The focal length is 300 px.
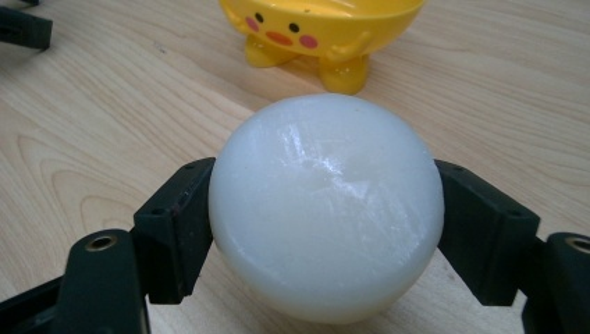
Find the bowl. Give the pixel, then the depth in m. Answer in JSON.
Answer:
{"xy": [320, 31], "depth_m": 0.151}

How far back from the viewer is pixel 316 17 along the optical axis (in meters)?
0.145

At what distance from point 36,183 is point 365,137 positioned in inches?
7.55

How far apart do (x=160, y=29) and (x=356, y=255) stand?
0.820 feet

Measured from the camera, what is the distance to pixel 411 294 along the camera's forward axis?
0.425 feet

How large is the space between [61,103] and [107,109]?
3.6 centimetres

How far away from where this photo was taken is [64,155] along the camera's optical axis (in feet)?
0.597

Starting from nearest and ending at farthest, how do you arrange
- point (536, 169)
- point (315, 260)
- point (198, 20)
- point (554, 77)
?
point (315, 260), point (536, 169), point (554, 77), point (198, 20)

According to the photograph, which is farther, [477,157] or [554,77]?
[554,77]

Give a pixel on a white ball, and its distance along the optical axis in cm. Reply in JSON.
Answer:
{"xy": [327, 208], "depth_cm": 7.2}

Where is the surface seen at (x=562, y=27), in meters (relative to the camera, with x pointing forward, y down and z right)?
(0.211, -0.098, 0.188)

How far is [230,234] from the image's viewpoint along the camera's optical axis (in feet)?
0.245

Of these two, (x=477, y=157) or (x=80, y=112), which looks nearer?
(x=477, y=157)

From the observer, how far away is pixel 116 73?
0.219 m

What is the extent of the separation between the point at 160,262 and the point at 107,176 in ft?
0.425

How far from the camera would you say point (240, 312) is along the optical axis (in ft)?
0.428

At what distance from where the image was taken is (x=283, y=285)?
0.224ft

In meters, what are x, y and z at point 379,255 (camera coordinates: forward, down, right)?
(0.069, 0.020, 0.019)

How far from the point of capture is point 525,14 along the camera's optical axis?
221 mm
